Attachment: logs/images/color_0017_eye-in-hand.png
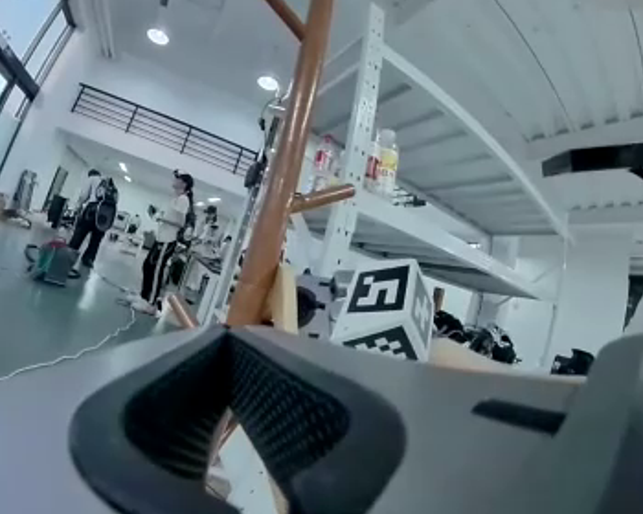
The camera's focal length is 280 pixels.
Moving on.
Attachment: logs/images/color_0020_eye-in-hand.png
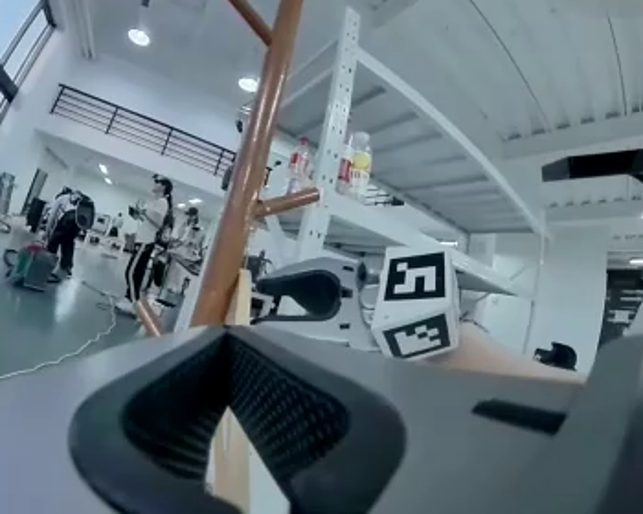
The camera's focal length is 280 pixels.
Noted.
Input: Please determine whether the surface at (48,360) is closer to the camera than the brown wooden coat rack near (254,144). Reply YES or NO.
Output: NO
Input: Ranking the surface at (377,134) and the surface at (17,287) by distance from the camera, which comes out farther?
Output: surface at (17,287)
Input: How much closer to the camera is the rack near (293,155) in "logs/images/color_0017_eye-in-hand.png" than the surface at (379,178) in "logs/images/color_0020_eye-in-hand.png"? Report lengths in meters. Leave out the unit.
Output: 1.25
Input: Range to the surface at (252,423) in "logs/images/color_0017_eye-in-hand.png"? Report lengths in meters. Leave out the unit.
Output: 0.10
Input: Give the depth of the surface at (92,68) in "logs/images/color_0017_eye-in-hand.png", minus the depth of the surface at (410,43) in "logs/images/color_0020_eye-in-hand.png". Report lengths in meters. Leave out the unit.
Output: 1.73
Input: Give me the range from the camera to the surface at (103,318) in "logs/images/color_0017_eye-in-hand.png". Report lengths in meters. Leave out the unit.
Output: 1.88
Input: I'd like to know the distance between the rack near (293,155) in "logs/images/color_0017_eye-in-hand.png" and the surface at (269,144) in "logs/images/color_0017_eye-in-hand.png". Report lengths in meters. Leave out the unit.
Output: 0.83
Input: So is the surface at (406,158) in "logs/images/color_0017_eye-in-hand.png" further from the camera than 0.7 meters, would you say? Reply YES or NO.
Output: YES
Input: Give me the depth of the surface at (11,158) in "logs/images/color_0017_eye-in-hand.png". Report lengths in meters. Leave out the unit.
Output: 2.49
